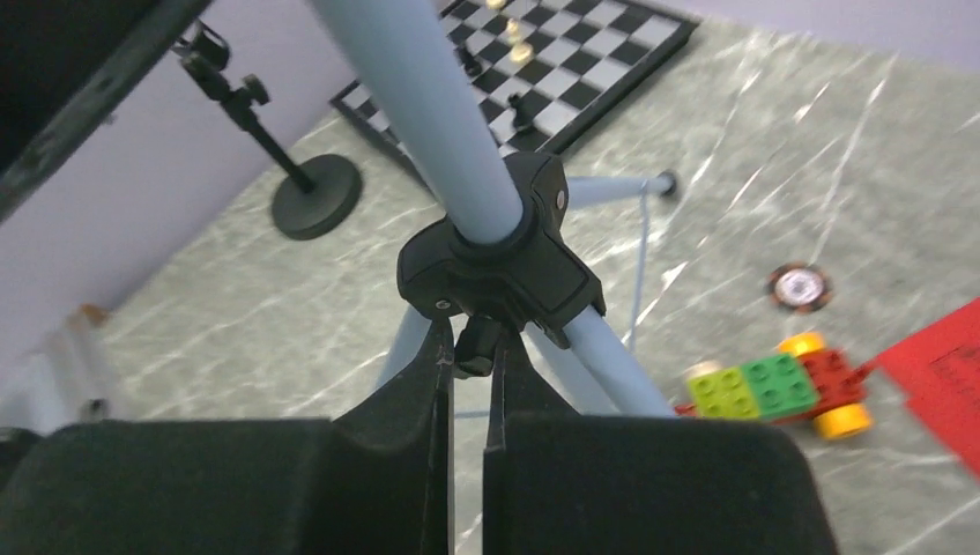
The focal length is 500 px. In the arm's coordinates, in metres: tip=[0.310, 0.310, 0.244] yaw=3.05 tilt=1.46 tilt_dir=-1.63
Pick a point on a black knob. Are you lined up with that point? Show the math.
Black knob: at (477, 342)
Spot straight below the gripper: (479, 338)
Gap right in the image: about 0.004 m
Gap up in the image: about -0.007 m
Image right, in the arm's axes = (cos(yaw), sin(yaw)) = (cos(3.05), sin(3.05)) = (-0.996, 0.091)
Image up, in the arm's axes = (-sin(yaw), cos(yaw)) = (-0.091, -0.996)
Move = gap right * image right + gap up * image up = 0.004 * (-0.996, 0.091) + (-0.007) * (-0.091, -0.996) = (-0.003, 0.007) m
Target = tip + move = (0.310, 0.310) + (-0.003, 0.007) = (0.307, 0.317) m
Distance to move = sqrt((-0.003)^2 + 0.007^2) = 0.008 m
Lined up (within 0.02 m)? 0.008 < 0.02, so yes
